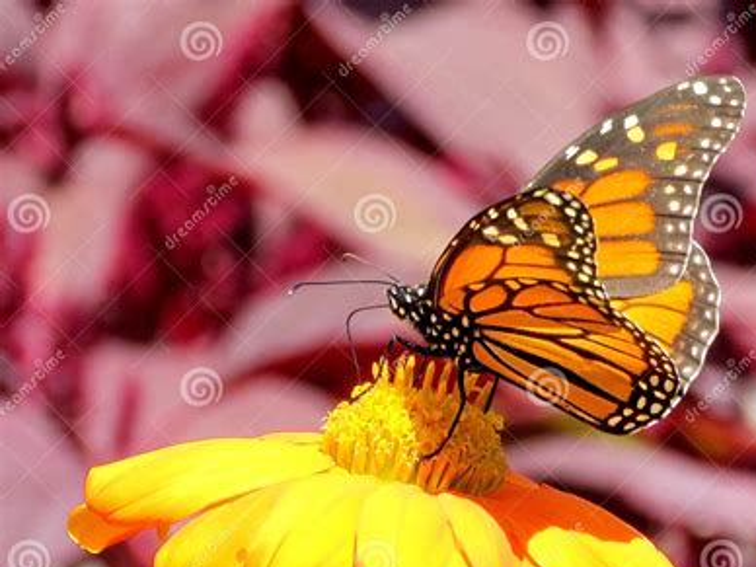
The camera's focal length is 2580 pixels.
How far is the monarch butterfly at pixel (x=591, y=267) located from the spot at (x=353, y=59), in cm? Round it.
Answer:
~7 cm.
How far is the spot at (x=486, y=287) located from the spot at (x=73, y=189), in cm? Round it.
Answer:
~7 cm.
So how far away from us is the monarch butterfly in this picture, in cm? Round it.
Answer:
~32 cm.
How far is the spot at (x=486, y=287) from me, looking through this camera, in cm? Round it.
Answer:
~33 cm.
For this image, determine the depth of the spot at (x=73, y=189). Measure in cm. Round it.
Answer:
~37 cm.
What's the depth to the spot at (x=353, y=59), in cm? Round it.
Answer:
~37 cm.
